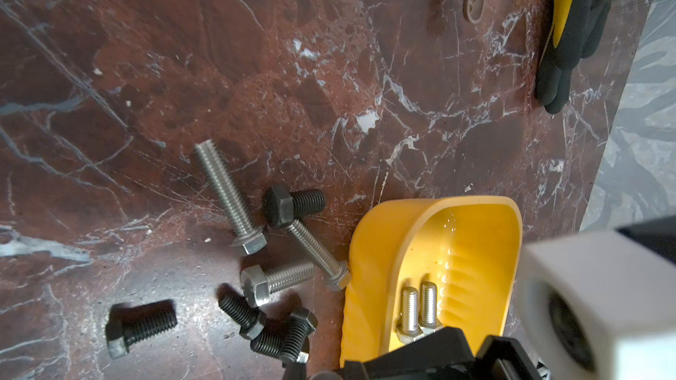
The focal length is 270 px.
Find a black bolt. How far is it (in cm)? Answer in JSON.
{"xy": [286, 206], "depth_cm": 16.2}
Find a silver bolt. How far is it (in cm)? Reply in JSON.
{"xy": [336, 269], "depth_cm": 20.3}
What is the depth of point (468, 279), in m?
0.280
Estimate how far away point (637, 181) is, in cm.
51.1
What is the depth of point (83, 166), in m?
0.128
